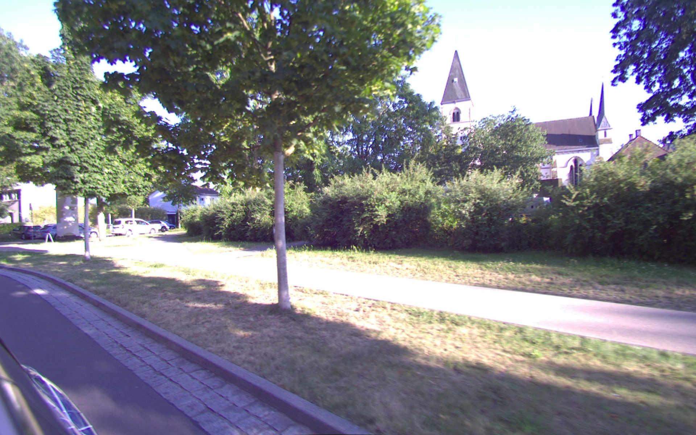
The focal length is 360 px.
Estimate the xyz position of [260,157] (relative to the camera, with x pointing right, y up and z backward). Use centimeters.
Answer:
(-143, 99, -629)

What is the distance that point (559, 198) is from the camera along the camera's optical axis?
321 inches

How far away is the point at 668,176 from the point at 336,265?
7828 mm

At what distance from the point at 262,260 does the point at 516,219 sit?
801cm

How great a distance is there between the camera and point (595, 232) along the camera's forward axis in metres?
7.33

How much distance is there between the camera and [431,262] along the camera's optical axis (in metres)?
9.02

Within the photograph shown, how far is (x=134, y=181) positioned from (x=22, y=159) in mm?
5229

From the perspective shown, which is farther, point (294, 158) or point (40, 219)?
point (40, 219)

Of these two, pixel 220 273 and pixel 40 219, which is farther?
pixel 40 219

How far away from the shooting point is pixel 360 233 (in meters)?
11.3

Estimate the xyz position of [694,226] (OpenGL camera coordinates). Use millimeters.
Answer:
(6239, -181, -6409)

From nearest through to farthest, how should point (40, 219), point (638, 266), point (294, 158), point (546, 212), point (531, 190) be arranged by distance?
point (294, 158) < point (638, 266) < point (531, 190) < point (546, 212) < point (40, 219)

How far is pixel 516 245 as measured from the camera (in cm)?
952

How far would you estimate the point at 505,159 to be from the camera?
3983 cm

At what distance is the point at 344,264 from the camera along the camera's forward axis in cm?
989

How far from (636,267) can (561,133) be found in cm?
8220

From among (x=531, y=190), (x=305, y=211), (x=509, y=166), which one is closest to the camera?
(x=531, y=190)

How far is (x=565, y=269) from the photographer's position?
23.9 feet

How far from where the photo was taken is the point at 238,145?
523 centimetres

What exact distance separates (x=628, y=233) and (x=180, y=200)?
141 ft

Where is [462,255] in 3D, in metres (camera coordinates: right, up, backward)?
(3.28, -1.04, -9.94)

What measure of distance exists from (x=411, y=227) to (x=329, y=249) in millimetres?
3516

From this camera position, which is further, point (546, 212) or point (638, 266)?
point (546, 212)
